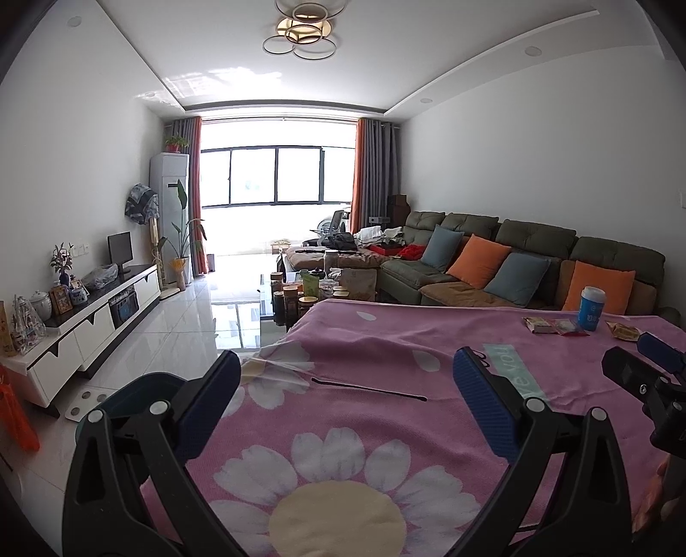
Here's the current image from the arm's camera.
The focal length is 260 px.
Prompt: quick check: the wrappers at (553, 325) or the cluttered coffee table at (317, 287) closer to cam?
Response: the wrappers

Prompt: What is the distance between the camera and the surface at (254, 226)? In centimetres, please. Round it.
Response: 392 cm

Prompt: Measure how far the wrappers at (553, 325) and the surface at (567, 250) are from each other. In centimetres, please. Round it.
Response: 134 cm

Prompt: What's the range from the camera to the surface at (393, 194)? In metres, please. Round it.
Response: 3.72 m

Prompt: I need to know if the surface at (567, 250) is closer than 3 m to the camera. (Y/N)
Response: Y

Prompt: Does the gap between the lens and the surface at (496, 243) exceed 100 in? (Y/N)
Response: N

